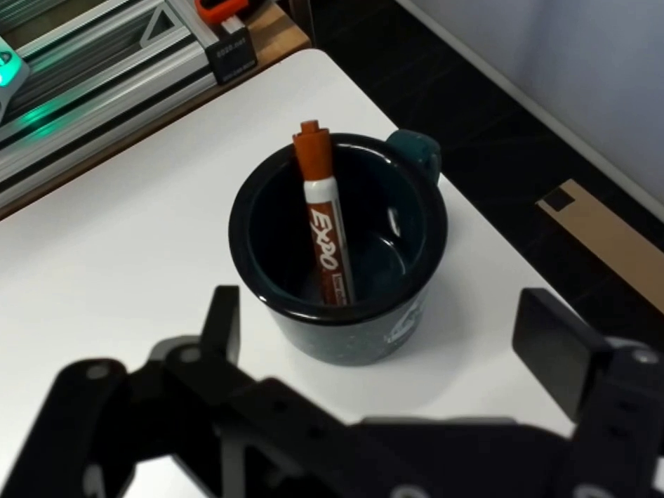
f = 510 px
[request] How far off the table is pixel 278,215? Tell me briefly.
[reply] Measured up from the table, pixel 278,215 is at 68 millimeters.
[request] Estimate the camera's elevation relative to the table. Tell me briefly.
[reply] The lens's height over the table is 307 millimeters.
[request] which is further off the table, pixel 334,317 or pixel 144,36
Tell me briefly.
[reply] Of pixel 334,317 and pixel 144,36, pixel 334,317 is higher.
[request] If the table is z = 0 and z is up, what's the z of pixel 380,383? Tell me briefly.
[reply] Relative to the table, the height of pixel 380,383 is 0 millimeters.
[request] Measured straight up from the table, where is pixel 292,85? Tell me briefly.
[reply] Measured up from the table, pixel 292,85 is at 0 millimeters.
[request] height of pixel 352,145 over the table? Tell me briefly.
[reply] Pixel 352,145 is 91 millimeters above the table.
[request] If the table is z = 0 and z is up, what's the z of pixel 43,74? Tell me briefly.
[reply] Measured up from the table, pixel 43,74 is at 37 millimeters.
